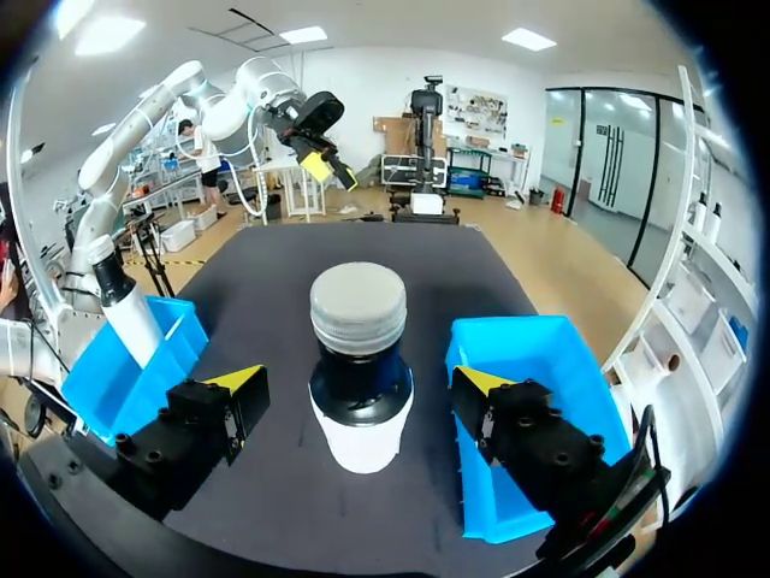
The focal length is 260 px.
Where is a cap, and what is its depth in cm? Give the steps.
Pixel: (356, 298)
Opposite edges: (312, 308), (406, 308)
Apparent span = 406 − 312 = 94 px
Physical span ≈ 3.6 cm
Depth = focal length × physical span ÷ apparent span = 260 × 3.6 ÷ 94 = 10.0 cm
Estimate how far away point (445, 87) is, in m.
3.153
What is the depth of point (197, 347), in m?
0.292
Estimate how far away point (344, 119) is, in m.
3.545
